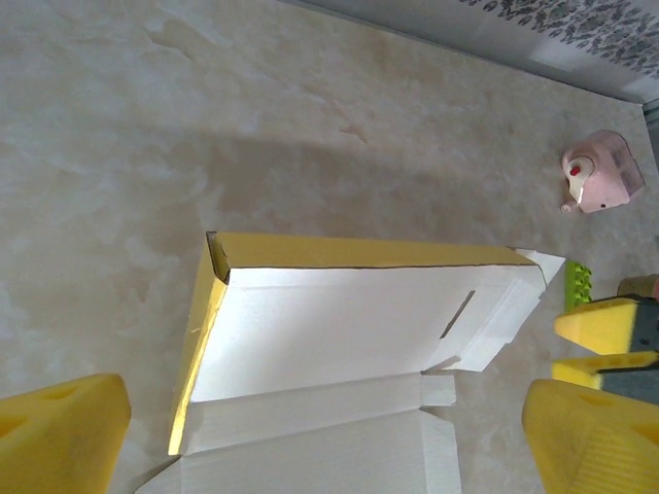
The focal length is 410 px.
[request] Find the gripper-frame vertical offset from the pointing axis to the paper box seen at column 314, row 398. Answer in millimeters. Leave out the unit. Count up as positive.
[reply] -153
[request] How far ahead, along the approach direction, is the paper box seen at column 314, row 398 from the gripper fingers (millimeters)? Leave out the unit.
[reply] 146
